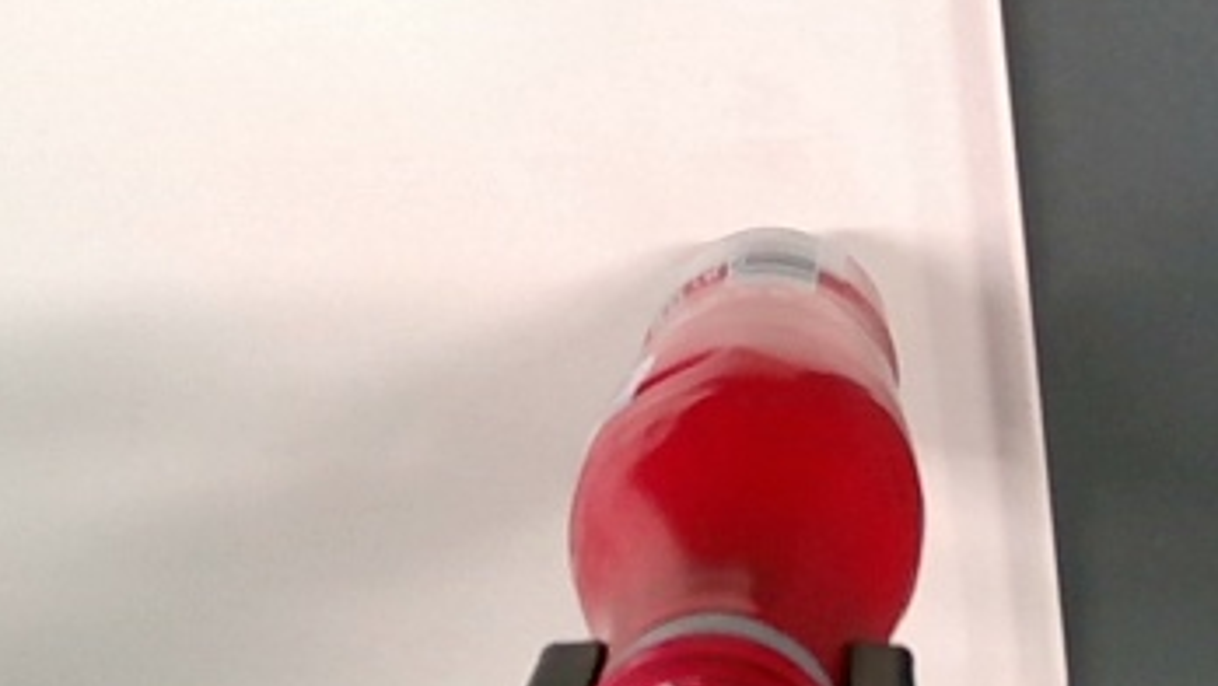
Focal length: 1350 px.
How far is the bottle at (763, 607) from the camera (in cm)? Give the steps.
Physical size ≈ 4.1 cm
Endpoints: (582, 599), (900, 614)
Apparent size = sqrt((900 - 582)^2 + (614 - 599)^2) = 318 px
Distance = focal length * physical size / apparent size = 1350 * 4.1 / 318 = 17.4 cm
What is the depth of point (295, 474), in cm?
30.7
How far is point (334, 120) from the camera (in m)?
0.286
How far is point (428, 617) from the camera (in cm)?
31.4
